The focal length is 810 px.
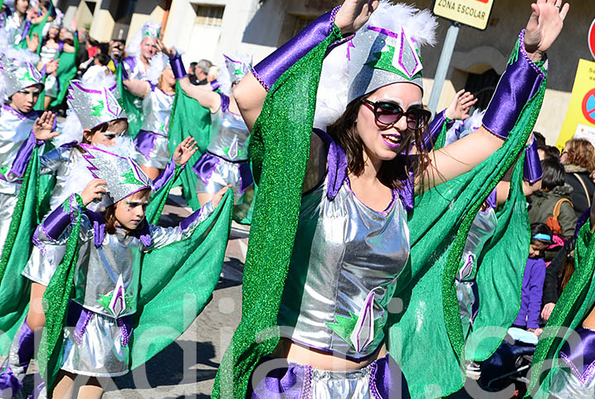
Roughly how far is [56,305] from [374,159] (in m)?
1.70

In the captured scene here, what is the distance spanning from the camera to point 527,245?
14.3 feet

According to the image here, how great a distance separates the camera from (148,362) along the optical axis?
5.05 meters

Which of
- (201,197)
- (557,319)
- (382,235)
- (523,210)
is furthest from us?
(201,197)

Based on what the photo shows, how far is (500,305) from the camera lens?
4657 millimetres

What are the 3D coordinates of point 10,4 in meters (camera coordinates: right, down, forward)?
(-4.72, -3.20, 13.26)

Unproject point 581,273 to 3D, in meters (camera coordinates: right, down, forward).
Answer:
(1.24, 0.32, 3.54)

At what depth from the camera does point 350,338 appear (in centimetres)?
235

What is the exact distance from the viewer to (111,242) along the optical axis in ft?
12.1

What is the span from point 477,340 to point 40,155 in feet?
9.24

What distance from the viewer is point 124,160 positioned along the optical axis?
383 centimetres

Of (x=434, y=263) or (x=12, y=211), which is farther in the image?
(x=12, y=211)

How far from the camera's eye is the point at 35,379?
169 inches

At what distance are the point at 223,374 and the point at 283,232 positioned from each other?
0.44 meters

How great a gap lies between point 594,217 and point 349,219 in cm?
188

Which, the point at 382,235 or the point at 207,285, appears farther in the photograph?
the point at 207,285

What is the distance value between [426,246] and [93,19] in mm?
28557

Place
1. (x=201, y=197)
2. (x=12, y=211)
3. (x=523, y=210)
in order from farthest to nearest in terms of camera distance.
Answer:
(x=201, y=197) → (x=12, y=211) → (x=523, y=210)

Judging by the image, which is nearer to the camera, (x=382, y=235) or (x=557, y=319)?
(x=382, y=235)

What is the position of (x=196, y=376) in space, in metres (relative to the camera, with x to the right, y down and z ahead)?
(-0.63, 1.09, 4.99)

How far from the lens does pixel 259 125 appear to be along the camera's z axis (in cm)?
213

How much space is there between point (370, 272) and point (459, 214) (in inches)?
17.3

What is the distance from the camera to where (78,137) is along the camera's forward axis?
490cm
